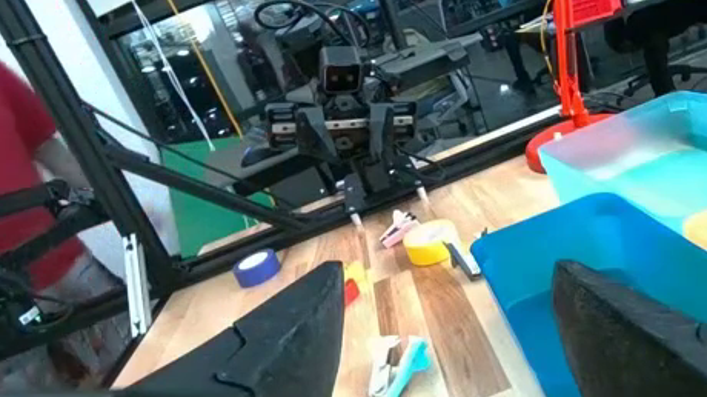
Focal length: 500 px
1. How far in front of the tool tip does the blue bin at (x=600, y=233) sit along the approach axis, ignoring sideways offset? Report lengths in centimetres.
28.6 cm.
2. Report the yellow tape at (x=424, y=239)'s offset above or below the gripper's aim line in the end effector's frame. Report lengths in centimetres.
18.7 cm down.
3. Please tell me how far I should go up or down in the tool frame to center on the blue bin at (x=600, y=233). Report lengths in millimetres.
122 mm down.
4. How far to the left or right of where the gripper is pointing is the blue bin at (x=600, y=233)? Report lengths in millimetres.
150 mm right.
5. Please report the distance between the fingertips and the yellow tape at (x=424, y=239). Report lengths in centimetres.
44.9 cm.
